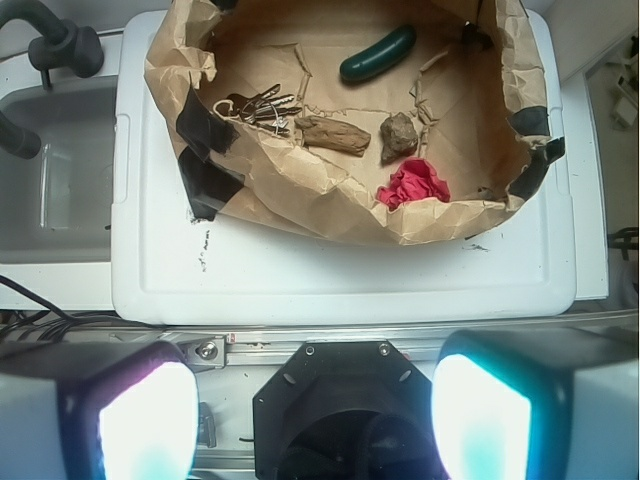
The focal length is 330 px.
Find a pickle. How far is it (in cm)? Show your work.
Location: (378, 55)
Edges: (341, 80), (416, 34)
Size in the image = sqrt((416 - 341)^2 + (80 - 34)^2) = 88 px
Actual size: about 8.0 cm
Distance = focal length * actual size / size in the image = 330 * 8.0 / 88 = 30.0 cm
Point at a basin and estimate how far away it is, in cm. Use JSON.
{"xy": [60, 190], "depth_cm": 29.5}
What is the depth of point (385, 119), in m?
0.279
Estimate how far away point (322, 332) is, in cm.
27.8
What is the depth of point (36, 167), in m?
0.297
